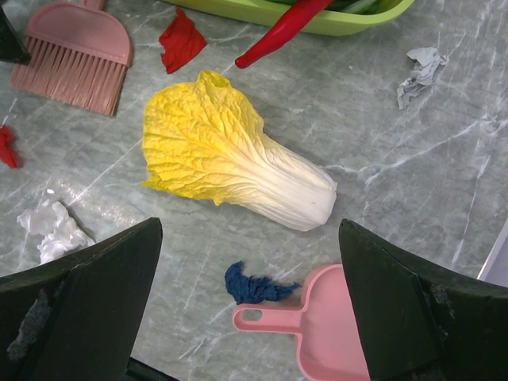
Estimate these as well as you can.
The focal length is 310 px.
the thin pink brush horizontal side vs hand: Left
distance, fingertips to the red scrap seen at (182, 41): 30.3 centimeters
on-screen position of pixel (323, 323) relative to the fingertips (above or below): Below
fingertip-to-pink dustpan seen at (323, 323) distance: 28.4 centimeters
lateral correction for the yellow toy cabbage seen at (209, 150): Left
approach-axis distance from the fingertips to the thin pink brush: 27.3 centimeters
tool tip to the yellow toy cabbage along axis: 12.5 centimeters
